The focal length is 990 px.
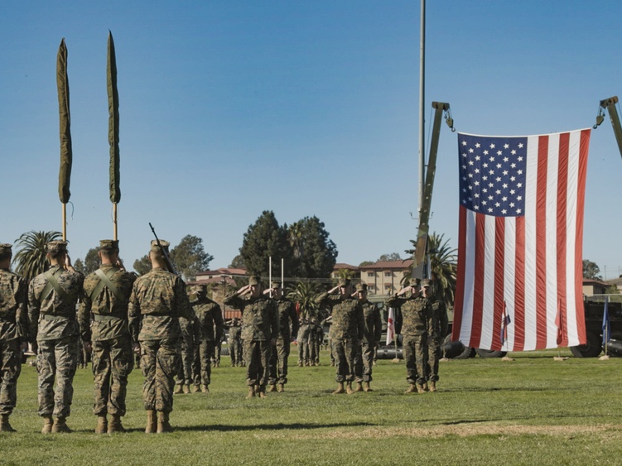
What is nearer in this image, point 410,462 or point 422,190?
point 410,462

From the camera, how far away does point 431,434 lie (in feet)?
37.2

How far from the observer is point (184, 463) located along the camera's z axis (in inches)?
352

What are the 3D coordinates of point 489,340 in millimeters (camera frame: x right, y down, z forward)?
(4178, 2515, 23050)

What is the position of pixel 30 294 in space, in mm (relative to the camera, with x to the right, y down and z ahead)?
(-3343, 730, 11768)

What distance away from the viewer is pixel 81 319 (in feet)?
38.9

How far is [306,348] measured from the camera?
117 feet

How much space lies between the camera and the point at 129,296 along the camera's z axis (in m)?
11.6

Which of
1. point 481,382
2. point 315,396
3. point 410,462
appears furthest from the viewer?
point 481,382

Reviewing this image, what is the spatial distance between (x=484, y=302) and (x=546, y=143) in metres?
4.07

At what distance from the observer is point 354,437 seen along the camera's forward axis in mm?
10999

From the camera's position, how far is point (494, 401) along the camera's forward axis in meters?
16.0

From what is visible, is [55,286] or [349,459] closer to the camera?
[349,459]

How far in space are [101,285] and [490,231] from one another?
44.9 feet

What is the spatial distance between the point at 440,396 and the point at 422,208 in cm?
888

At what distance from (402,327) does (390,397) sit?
207 cm

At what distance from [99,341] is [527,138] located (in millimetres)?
14773

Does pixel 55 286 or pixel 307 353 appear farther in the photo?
pixel 307 353

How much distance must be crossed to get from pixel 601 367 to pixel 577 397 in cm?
1285

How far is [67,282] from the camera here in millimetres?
11532

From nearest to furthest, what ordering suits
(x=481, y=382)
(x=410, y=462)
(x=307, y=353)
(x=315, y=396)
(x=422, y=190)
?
(x=410, y=462) → (x=315, y=396) → (x=481, y=382) → (x=422, y=190) → (x=307, y=353)

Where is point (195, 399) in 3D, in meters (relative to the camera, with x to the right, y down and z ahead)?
(-2.02, 2.89, 17.18)

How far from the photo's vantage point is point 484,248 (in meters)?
23.3
